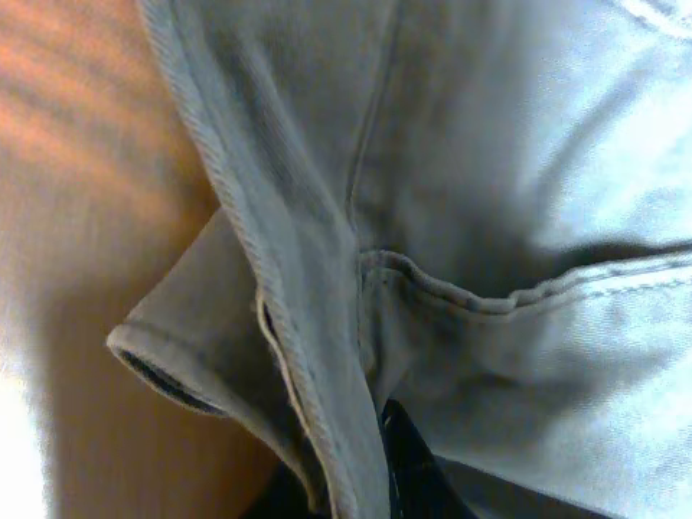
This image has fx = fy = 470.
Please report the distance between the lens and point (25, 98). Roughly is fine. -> 9 cm
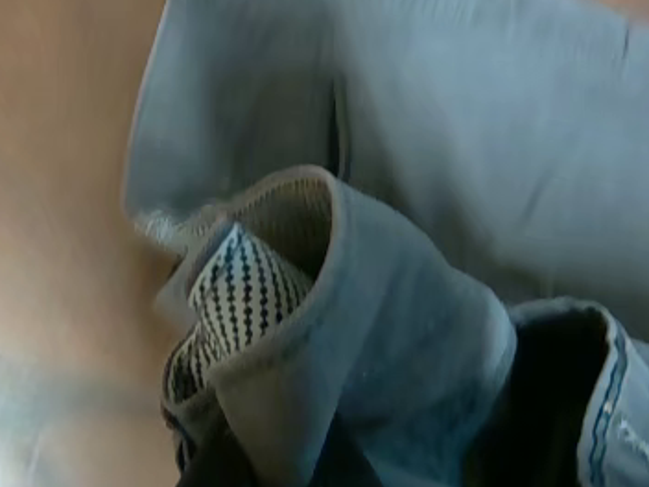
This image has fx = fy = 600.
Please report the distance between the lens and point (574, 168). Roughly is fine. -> 37 cm
